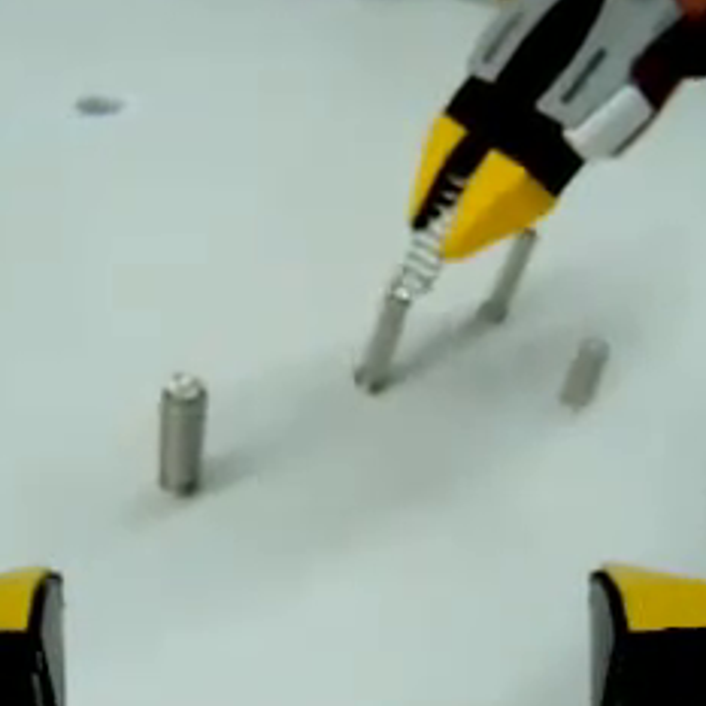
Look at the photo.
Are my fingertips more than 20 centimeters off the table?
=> No.
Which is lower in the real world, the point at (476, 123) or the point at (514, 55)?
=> It's the point at (476, 123).
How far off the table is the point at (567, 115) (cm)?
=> It's 14.9 centimeters up.
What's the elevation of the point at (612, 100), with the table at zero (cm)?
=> It's 16.1 centimeters up.
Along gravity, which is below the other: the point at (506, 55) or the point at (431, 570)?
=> It's the point at (431, 570).
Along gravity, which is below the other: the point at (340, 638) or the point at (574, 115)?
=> It's the point at (340, 638).
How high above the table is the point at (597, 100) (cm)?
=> Its height is 15.9 centimeters.
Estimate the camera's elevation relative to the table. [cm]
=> The camera is at 21.1 centimeters.
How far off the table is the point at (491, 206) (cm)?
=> It's 11.0 centimeters up.
